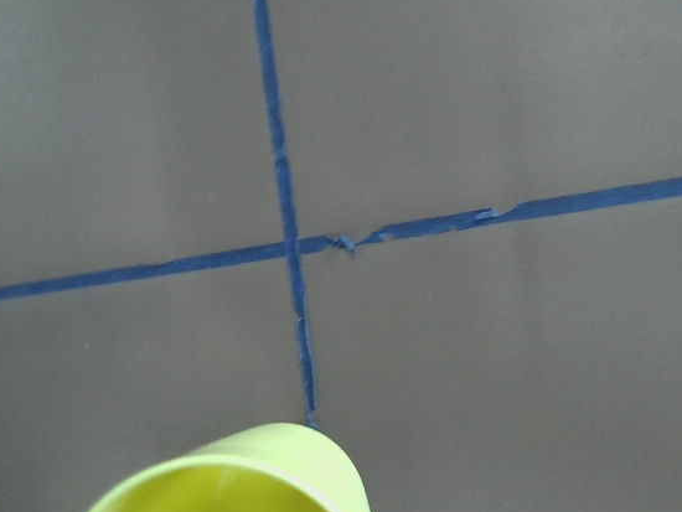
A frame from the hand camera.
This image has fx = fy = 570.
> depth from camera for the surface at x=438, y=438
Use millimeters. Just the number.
345
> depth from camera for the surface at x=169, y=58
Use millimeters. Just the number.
392
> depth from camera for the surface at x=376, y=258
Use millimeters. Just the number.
355
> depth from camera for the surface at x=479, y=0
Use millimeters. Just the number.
340
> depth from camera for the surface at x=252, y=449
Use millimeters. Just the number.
170
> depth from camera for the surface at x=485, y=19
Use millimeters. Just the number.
339
